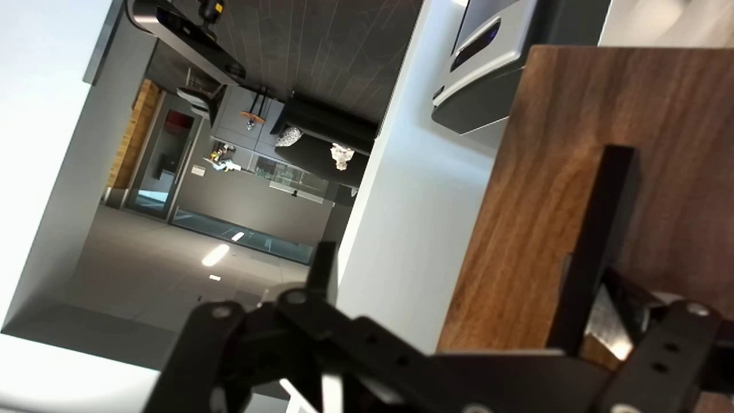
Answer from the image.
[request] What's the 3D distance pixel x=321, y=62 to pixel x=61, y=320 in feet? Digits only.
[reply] 9.2
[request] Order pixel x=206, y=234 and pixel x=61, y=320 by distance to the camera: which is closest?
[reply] pixel x=61, y=320
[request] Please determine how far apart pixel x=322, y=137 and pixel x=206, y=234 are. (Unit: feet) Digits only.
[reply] 8.2
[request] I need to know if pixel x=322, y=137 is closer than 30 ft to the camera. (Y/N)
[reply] Y.
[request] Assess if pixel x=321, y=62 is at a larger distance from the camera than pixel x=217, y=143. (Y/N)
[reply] N.
